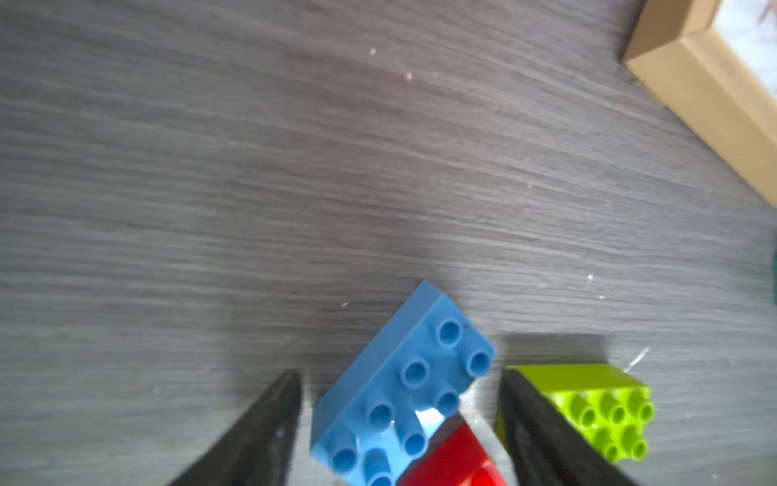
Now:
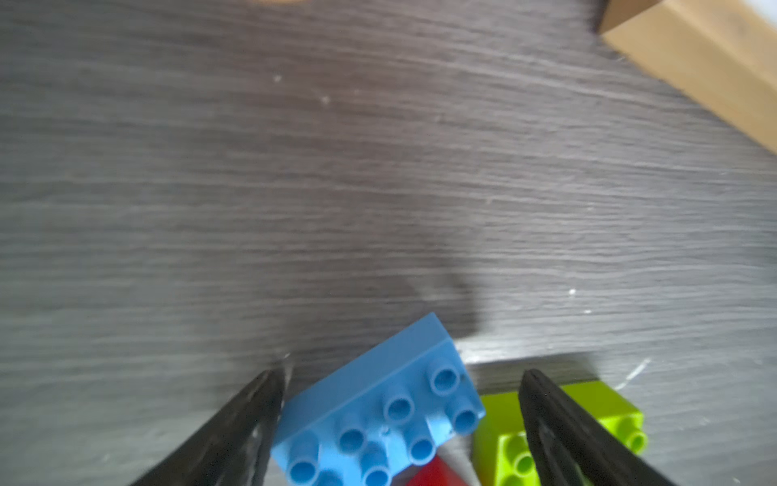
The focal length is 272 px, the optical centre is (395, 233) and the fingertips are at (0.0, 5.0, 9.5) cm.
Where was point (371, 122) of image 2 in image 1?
[443, 102]
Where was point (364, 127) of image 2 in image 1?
[437, 105]
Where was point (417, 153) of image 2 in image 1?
[477, 135]
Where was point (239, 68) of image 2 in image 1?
[343, 37]
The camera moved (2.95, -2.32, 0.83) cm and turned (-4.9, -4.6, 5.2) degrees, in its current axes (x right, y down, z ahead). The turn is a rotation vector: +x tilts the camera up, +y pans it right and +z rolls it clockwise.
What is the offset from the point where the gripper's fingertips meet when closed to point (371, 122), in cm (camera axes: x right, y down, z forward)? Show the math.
In image 1: (443, 102)
Lens distortion: small
Without the rotation = (443, 102) rotated by (4.9, 4.6, -5.2) degrees = (455, 64)
Shift in x = 455 − 371 = 84 px
Pixels from centre = 455 − 395 = 60 px
Depth = (focal length × move right − pixels from centre × move ahead) / shift = (272 × 2.95 − 60 × 0.83) / 84 = (802.4 − 49.8) / 84 = 752.6 / 84 = 9.0 cm
Right of the camera ≈ -0.8 cm
Down from the camera ≈ -3.4 cm
From the fingertips = (right, down, depth) − fingertips = (-0.8, -3.4, 9.0) − (0.0, 5.0, 9.5) = (-0.8, -8.4, -0.5) cm
Between the fingers? no
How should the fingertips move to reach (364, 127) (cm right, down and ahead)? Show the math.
In image 1: (437, 105)
Lens distortion: small
Without the rotation = (437, 105) rotated by (4.9, 4.6, -5.2) degrees = (448, 69)
Shift in x = 448 − 364 = 84 px
Pixels from centre = 448 − 395 = 53 px
Depth = (focal length × move right − pixels from centre × move ahead) / shift = (272 × 2.95 − 53 × 0.83) / 84 = (802.4 − 43.99) / 84 = 758.41 / 84 = 9.0 cm
Right of the camera ≈ -1.0 cm
Down from the camera ≈ -3.3 cm
From the fingertips = (right, down, depth) − fingertips = (-1.0, -3.3, 9.0) − (0.0, 5.0, 9.5) = (-1.0, -8.3, -0.5) cm
Between the fingers? no
